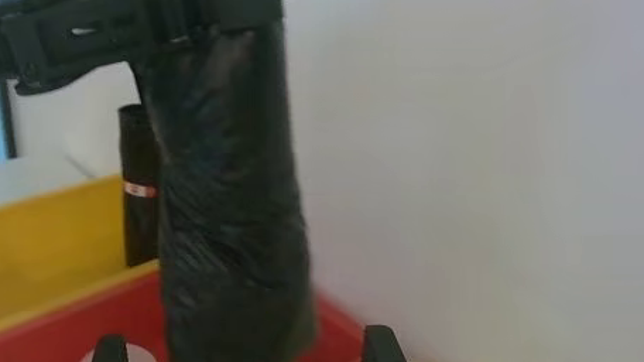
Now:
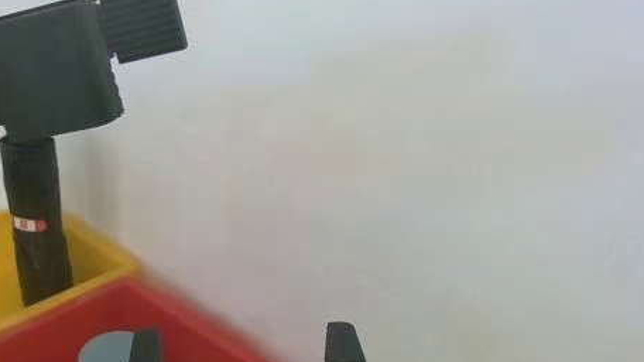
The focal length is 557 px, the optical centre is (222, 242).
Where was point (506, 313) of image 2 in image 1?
[618, 297]
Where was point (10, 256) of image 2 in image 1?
[119, 218]
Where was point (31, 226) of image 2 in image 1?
[142, 192]
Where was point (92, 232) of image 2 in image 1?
hidden
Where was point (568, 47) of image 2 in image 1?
out of view
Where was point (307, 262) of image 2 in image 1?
[412, 238]
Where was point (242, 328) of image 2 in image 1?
[338, 299]
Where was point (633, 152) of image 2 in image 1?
out of view
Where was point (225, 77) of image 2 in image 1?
[345, 57]
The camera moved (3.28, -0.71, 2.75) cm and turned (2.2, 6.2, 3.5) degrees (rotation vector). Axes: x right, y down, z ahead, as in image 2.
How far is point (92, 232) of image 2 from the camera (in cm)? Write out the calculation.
Same point in image 1: hidden, so can't triangulate
Depth: about 52.9 cm
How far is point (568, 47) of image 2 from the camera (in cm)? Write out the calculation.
Same point in image 1: out of view, so can't triangulate
Depth: about 21.9 cm
